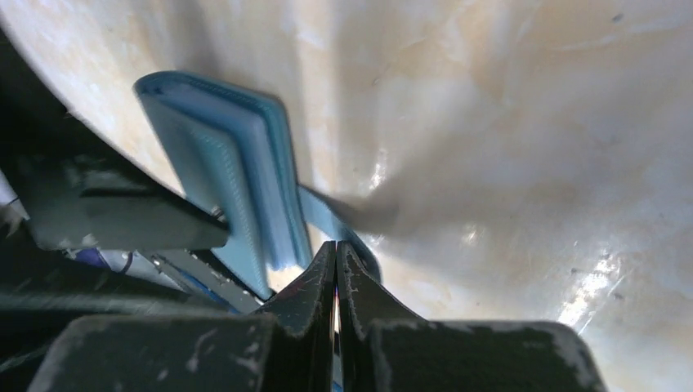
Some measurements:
How much farther from the camera is point column 265, row 144 than point column 322, row 94? Answer: 2.1cm
Which object, point column 118, row 248 or point column 33, row 112, has more distance to the camera? Answer: Point column 118, row 248
Could you figure out which of point column 311, row 316 and point column 391, row 219 is farther away? Answer: Point column 391, row 219
In this picture, how far from the camera is point column 37, row 180? Answer: 12.9cm
